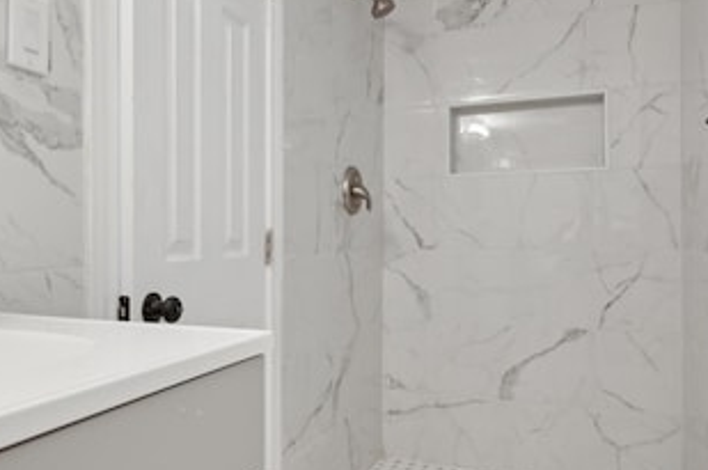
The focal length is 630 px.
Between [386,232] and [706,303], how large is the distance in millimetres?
1267

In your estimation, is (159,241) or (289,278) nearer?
(159,241)

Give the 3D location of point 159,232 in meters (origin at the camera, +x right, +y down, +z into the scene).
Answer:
(-0.42, -0.01, 1.32)

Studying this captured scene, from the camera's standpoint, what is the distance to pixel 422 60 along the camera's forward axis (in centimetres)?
285

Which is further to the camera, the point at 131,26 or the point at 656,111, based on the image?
the point at 656,111

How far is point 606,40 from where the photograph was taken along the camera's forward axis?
2629 mm

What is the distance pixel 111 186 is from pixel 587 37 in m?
2.13

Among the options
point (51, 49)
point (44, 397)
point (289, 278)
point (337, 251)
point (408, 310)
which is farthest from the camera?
point (408, 310)

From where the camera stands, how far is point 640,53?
259 centimetres

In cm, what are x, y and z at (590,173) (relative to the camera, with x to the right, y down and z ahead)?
(94, -26, 265)

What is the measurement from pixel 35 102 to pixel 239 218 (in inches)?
26.3

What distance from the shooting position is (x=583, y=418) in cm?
267

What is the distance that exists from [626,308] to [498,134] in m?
0.89

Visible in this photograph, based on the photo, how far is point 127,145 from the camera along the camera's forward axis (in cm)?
124

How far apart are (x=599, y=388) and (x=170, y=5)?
221cm

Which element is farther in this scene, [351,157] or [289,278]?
[351,157]

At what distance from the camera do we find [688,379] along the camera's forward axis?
8.04 ft

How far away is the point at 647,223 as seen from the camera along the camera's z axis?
2598 millimetres

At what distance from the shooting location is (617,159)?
262 centimetres

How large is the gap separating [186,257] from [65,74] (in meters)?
0.48

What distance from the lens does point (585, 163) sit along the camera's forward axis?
2.73m

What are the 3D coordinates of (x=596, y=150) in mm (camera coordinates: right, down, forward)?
(991, -356, 2715)

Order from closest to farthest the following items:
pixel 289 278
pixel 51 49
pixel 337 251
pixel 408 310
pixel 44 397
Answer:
pixel 44 397
pixel 51 49
pixel 289 278
pixel 337 251
pixel 408 310
